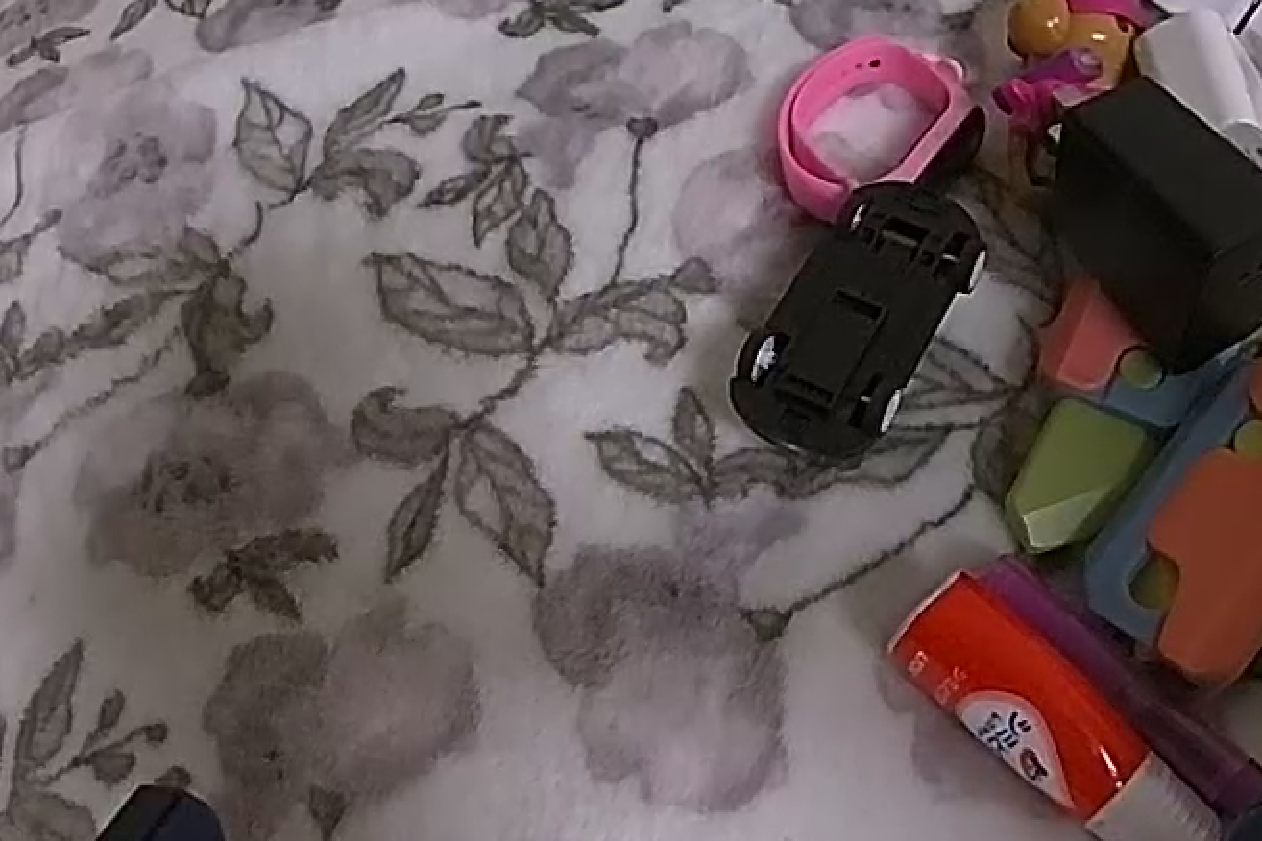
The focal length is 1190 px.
Measure the width of the black toy car at [823, 377] from the image.
3.4 cm.
The floral blanket at [162, 290] and the orange glue stick at [963, 646]: which of them is farther from the lens?
The floral blanket.
